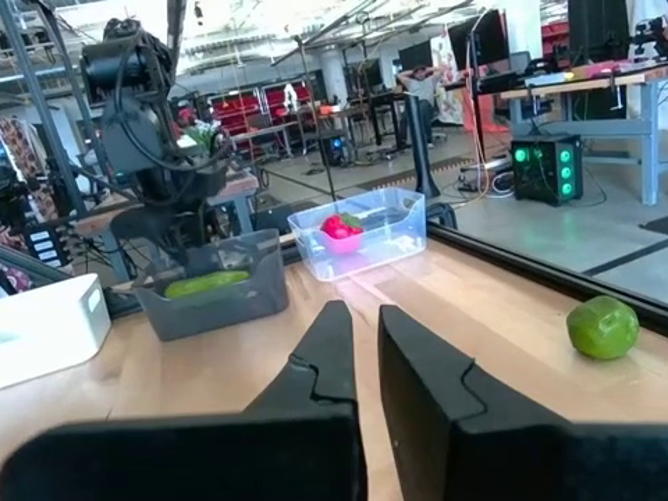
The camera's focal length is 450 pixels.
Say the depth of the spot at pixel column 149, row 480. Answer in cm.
3.6
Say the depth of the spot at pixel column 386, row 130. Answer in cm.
499.6
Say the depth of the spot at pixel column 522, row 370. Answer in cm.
38.6
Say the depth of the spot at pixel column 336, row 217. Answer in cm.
72.7
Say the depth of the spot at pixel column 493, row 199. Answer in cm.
399.9
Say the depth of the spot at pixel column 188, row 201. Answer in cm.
54.8
